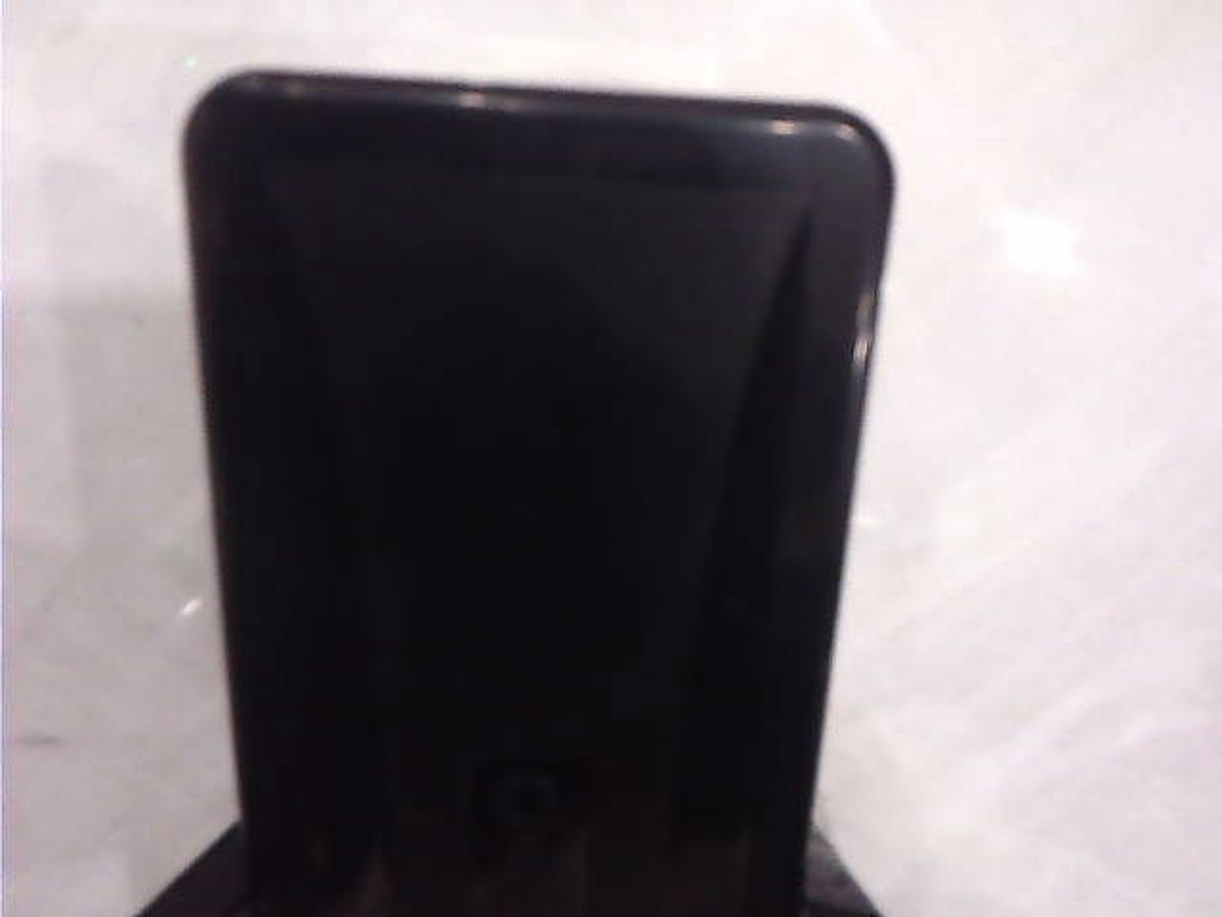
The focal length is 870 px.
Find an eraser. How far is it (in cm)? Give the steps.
Position in the image: (533, 480)
Edges: (212, 492), (852, 492)
Size in the image = 852 - 212 = 640 px
Real size ≈ 4.8 cm
Distance = focal length × real size / size in the image = 870 × 4.8 / 640 = 6.5 cm
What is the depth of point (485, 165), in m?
0.060
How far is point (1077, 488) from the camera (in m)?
0.104
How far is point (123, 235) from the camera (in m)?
0.092
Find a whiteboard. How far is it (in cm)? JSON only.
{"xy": [1051, 480], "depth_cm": 10.3}
